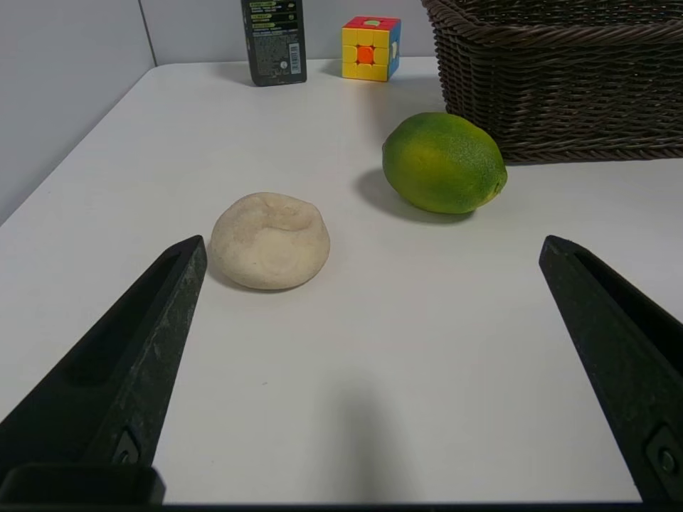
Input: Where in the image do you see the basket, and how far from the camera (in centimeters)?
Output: (x=605, y=79), 31.8 centimetres
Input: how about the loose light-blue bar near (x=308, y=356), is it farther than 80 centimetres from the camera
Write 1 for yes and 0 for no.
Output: loose light-blue bar not visible
